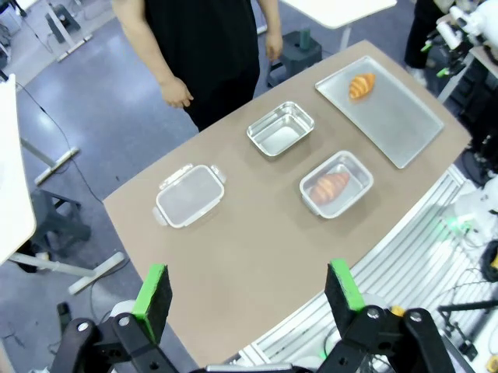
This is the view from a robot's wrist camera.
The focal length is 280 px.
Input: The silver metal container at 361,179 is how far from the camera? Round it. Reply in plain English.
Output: The depth is 30 inches.
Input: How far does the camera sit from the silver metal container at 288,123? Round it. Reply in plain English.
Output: Its depth is about 34 inches.
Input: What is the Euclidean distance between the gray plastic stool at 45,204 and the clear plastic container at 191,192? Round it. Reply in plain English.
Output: Approximately 44 inches.
